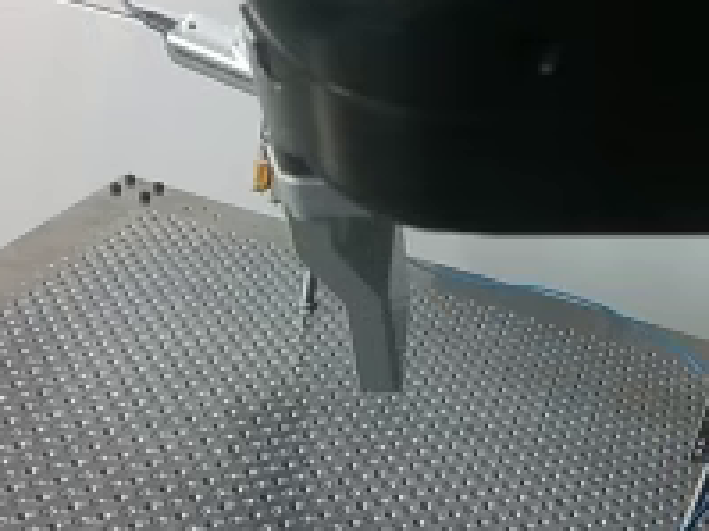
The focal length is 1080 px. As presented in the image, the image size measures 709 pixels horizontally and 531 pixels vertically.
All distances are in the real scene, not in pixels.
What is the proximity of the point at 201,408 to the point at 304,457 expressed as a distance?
0.089 meters

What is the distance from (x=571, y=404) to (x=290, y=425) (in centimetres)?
24.4

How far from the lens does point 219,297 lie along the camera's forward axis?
960 mm

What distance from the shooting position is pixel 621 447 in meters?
0.840

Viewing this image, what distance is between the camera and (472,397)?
876 mm

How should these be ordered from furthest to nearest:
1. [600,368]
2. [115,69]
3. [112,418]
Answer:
[115,69] → [600,368] → [112,418]

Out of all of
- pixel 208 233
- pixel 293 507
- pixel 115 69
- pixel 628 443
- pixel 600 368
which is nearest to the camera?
pixel 293 507

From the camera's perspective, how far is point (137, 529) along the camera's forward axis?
26.81 inches

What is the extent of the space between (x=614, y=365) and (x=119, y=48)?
951 millimetres

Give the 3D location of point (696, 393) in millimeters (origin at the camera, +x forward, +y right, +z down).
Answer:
(938, 306, 115)

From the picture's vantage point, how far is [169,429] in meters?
0.778

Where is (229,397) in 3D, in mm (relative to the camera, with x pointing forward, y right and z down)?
(826, -92, 99)

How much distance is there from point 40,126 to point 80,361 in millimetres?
946

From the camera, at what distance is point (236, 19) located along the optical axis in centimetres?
163.9

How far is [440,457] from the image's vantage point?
79.1 cm

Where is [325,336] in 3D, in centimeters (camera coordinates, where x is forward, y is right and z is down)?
(92.8, -2.4, 6.1)

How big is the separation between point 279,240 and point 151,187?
0.157m

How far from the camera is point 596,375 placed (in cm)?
94.1

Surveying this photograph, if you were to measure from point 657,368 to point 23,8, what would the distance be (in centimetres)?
109.7

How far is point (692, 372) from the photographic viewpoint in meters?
0.973

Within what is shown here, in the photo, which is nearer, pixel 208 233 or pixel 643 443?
pixel 643 443

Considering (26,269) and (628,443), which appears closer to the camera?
(628,443)

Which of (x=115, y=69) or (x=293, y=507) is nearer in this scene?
(x=293, y=507)
